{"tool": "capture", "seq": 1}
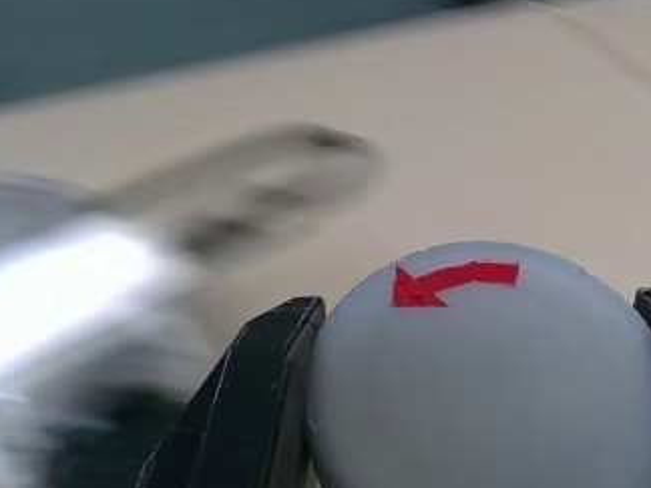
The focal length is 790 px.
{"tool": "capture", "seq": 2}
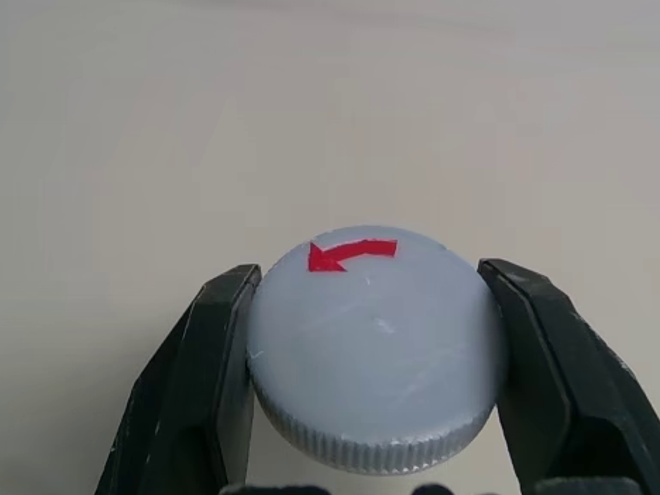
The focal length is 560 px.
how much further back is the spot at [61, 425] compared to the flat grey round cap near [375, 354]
81 mm

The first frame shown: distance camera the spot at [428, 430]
102 mm

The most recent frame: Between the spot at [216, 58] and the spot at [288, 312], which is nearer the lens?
the spot at [288, 312]

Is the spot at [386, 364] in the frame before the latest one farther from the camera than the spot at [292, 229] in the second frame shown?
no

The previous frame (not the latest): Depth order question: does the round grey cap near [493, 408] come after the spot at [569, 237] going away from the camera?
no

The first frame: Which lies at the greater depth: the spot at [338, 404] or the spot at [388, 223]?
the spot at [388, 223]

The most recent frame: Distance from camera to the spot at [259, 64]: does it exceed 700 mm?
no

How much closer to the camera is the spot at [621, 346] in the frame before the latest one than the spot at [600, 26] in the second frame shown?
248 mm

